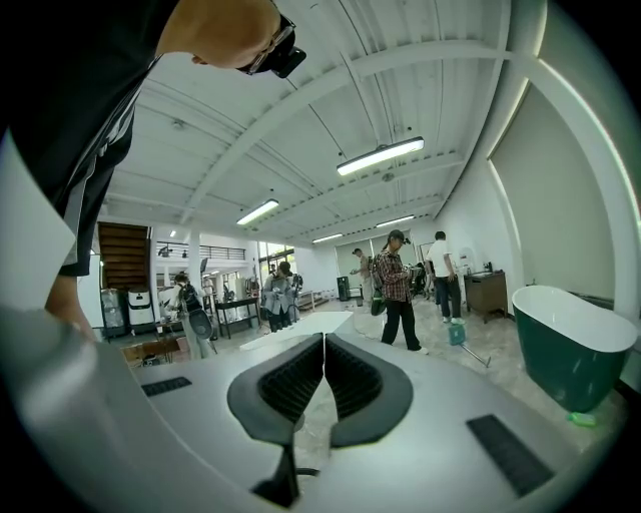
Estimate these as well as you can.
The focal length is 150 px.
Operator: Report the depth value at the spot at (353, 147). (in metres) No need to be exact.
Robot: 1.9 meters
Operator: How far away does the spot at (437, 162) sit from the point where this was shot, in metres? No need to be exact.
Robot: 2.1 meters
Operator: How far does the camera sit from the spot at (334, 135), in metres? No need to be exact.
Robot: 1.7 meters
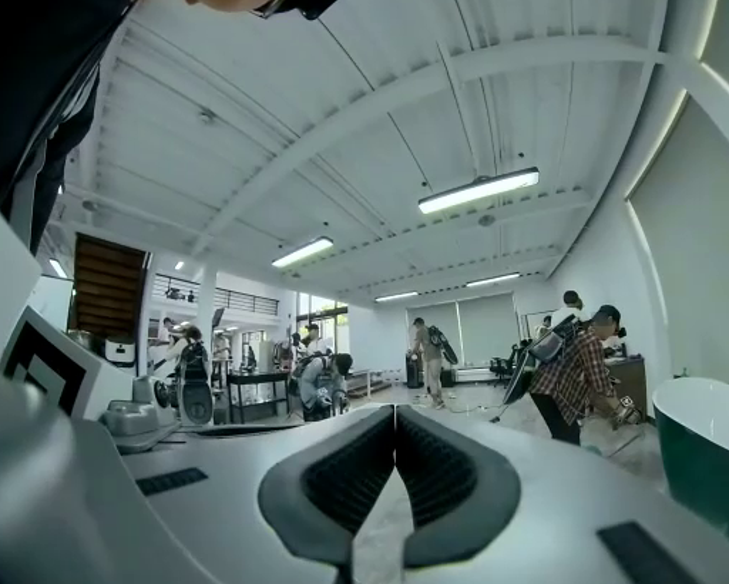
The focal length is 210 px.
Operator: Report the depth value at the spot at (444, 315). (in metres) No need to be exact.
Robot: 4.8 meters
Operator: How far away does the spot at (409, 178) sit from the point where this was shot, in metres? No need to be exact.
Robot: 2.1 meters
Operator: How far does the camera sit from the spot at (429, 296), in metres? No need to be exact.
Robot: 4.8 meters
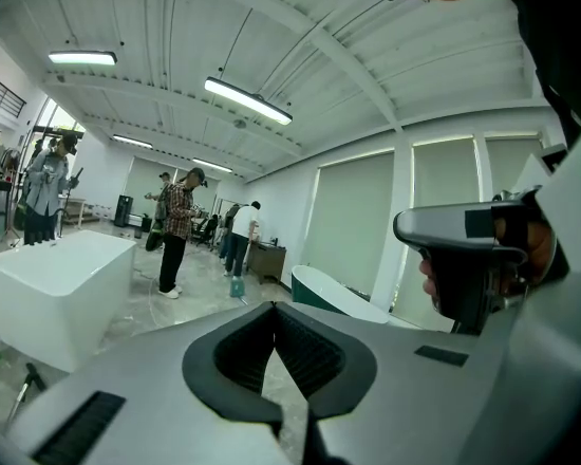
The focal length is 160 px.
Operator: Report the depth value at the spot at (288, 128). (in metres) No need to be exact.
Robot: 2.6 meters
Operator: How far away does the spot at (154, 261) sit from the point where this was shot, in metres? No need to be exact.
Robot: 2.4 meters
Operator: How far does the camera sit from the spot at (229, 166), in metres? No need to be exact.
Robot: 4.4 meters
